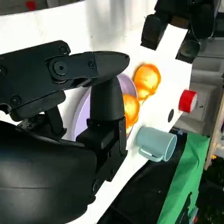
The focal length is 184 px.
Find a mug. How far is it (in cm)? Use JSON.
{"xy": [155, 143], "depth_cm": 49.2}
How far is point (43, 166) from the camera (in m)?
0.061
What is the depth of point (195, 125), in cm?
200.3
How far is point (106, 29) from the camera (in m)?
0.311
